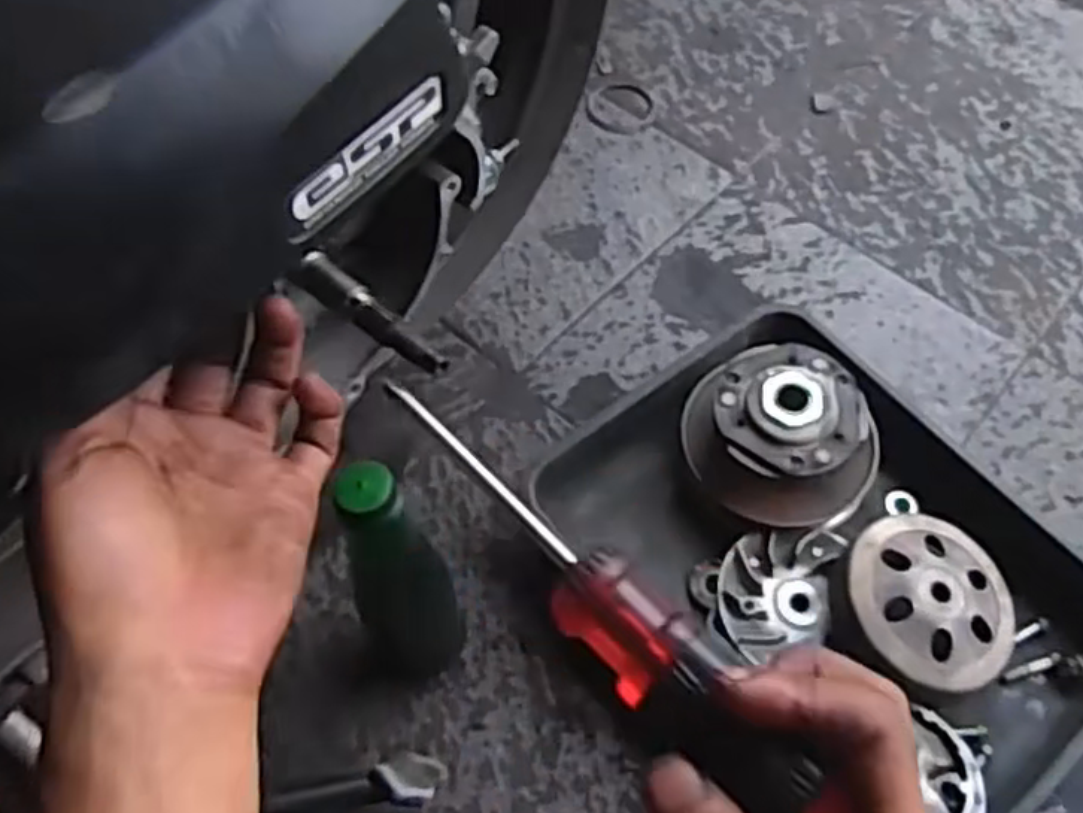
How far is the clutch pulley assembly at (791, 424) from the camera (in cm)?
69.9
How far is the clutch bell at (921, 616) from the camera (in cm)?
63.7
